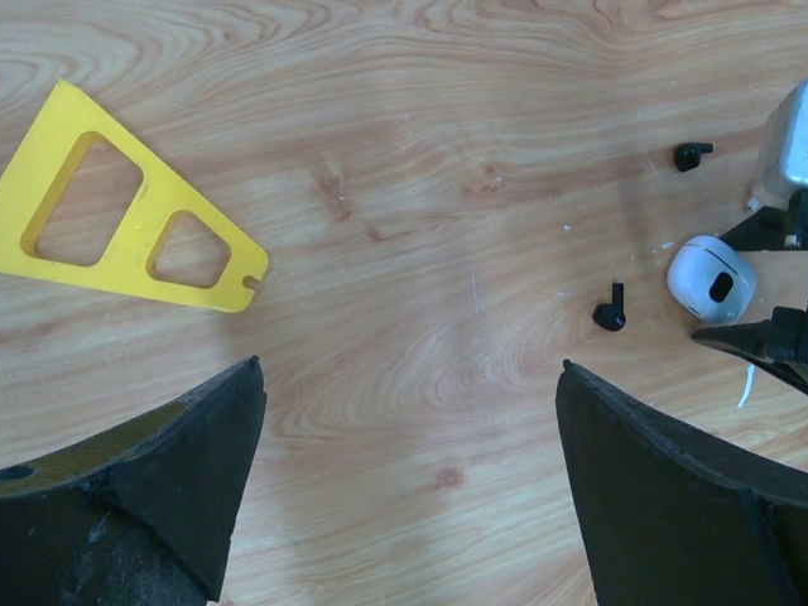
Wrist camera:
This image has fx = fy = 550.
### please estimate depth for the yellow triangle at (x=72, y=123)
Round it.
26 centimetres.

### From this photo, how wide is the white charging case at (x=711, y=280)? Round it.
5 centimetres.

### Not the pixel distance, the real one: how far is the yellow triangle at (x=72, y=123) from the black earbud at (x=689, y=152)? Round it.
35 centimetres.

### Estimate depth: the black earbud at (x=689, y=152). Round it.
34 centimetres.

